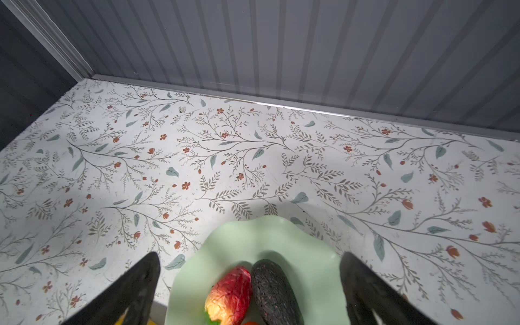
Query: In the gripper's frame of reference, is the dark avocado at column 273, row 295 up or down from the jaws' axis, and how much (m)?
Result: 0.144 metres down
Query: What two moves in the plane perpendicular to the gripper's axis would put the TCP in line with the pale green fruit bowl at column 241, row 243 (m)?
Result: 0.012 metres to the left / 0.130 metres down
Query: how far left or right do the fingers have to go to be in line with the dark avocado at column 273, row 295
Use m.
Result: 0.028 metres to the right
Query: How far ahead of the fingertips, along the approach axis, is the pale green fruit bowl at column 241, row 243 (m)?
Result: 0.120 metres
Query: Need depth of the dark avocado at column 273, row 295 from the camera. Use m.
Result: 0.215 metres
